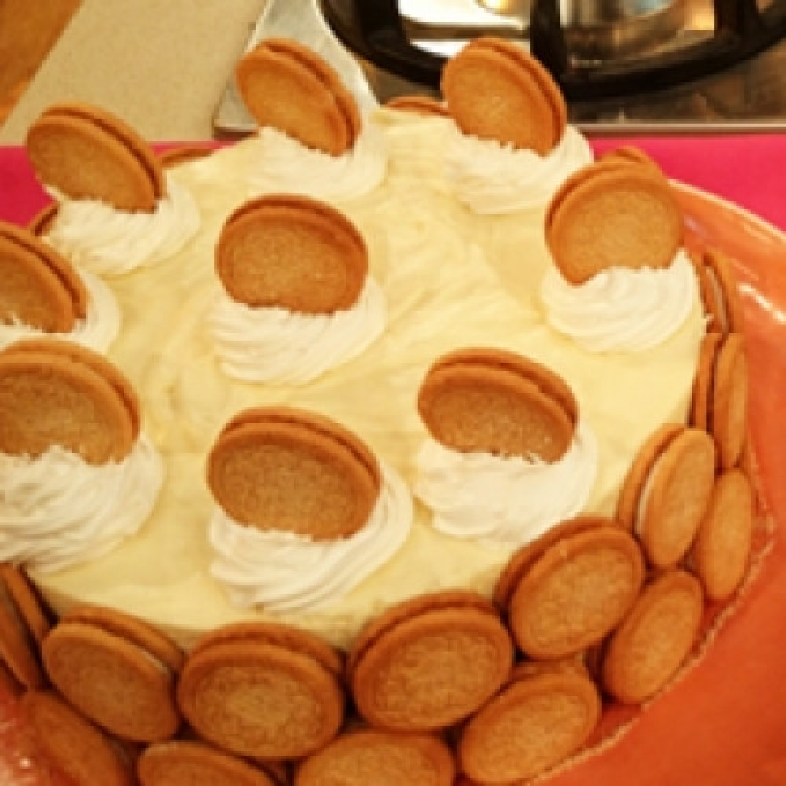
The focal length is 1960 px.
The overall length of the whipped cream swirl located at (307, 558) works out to 5.4cm.
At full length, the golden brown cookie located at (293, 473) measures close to 4.5cm.
